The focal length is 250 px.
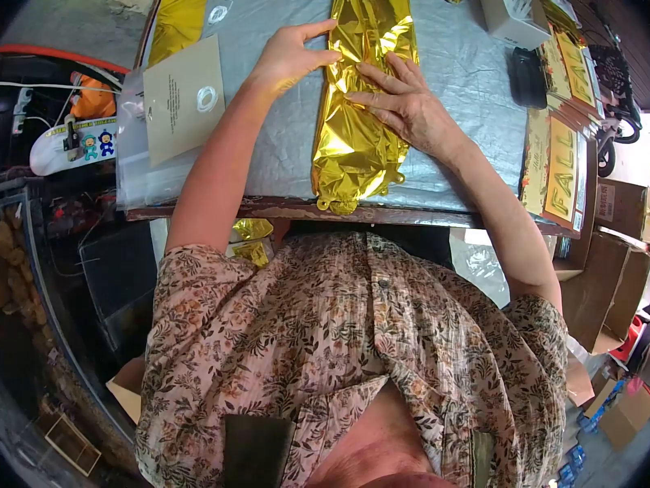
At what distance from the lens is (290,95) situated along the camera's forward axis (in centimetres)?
30.9

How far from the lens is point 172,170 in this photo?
352mm

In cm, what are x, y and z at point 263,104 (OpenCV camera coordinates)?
(-6.8, -15.5, 24.2)

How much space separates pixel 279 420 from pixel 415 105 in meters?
0.33

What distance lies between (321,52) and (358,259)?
0.928 ft

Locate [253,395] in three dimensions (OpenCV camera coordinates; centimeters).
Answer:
(-5.6, 12.0, 16.7)

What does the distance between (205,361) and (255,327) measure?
0.235ft

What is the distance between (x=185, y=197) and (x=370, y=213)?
9.09 inches

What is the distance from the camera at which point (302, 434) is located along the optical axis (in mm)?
135

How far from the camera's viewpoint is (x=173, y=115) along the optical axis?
0.32 metres

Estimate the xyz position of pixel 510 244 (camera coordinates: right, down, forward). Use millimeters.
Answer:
(227, 1, 246)

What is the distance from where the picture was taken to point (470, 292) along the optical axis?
0.979 feet

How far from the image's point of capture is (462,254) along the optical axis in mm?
1065

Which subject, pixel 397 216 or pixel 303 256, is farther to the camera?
pixel 303 256

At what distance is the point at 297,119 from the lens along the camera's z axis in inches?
12.51

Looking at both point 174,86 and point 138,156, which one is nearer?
point 174,86

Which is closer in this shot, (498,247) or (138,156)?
(498,247)

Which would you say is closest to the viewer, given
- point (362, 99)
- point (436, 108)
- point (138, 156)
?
point (436, 108)

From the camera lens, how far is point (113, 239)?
3.371ft

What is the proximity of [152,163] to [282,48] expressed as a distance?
0.30 metres

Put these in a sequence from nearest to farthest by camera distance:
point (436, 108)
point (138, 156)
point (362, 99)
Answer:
point (436, 108)
point (362, 99)
point (138, 156)

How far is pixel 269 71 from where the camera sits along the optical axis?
22.1 centimetres

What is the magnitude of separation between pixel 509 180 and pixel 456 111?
0.13m
